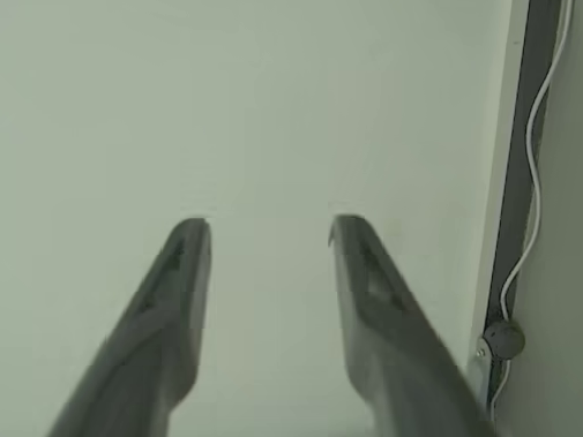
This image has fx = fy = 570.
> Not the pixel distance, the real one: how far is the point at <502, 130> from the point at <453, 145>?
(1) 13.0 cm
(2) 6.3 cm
2
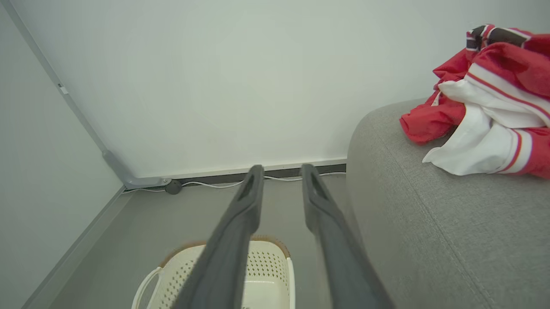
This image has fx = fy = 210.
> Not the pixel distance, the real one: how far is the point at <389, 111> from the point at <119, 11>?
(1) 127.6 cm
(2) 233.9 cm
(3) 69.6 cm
3
